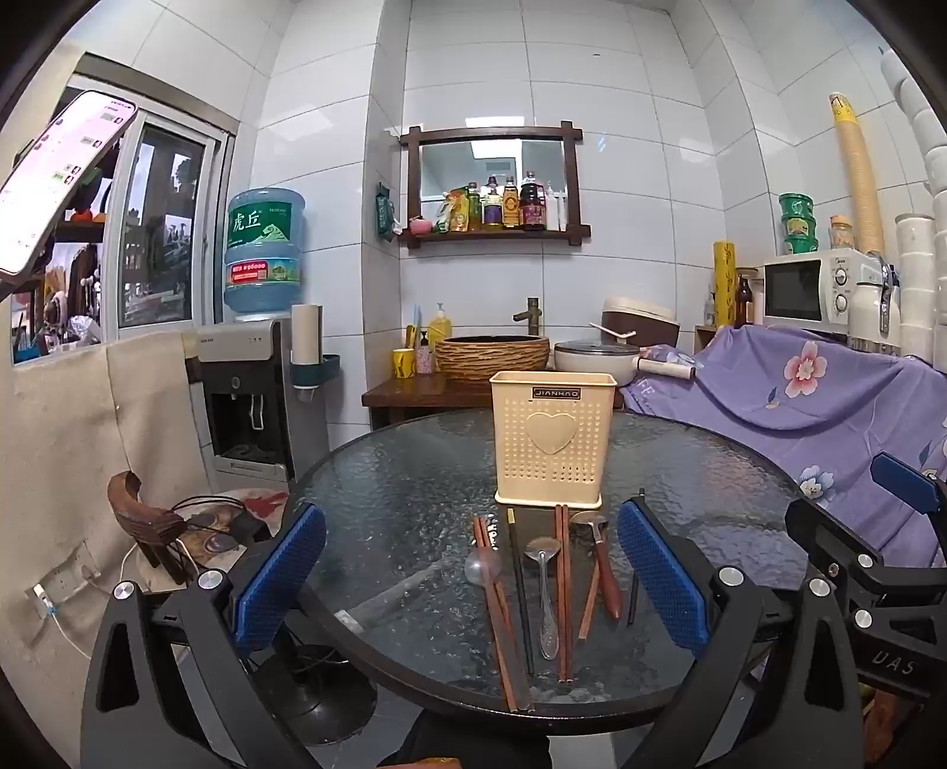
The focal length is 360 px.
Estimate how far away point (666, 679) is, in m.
0.17
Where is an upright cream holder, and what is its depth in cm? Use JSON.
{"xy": [554, 441], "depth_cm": 40.6}
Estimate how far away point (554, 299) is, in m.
1.42
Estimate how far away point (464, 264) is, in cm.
142.7
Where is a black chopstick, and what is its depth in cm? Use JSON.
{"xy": [520, 591], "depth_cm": 28.1}
